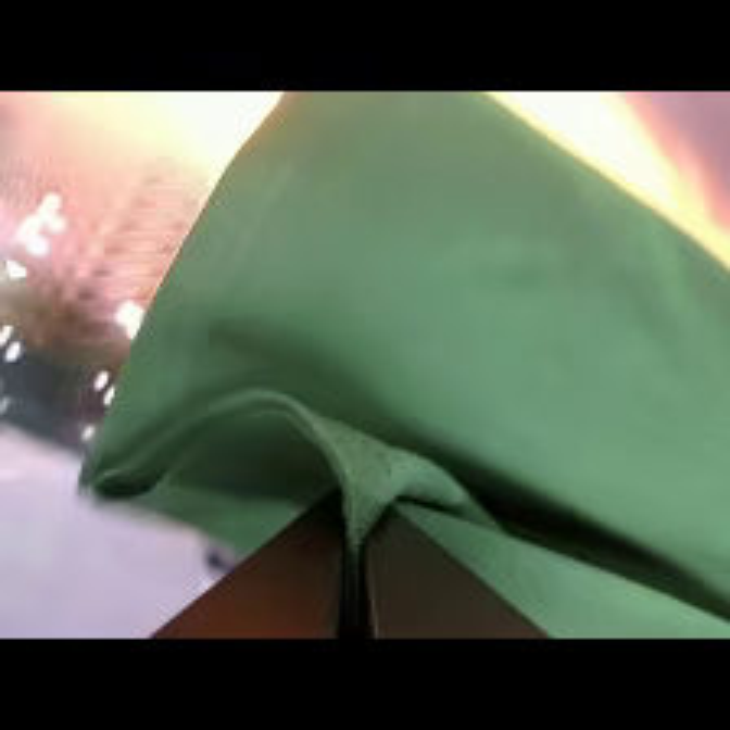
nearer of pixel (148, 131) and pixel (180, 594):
Pixel (148, 131)
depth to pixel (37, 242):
228 millimeters
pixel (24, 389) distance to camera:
238 millimeters
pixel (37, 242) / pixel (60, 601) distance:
120 millimeters
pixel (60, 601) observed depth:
263 millimeters
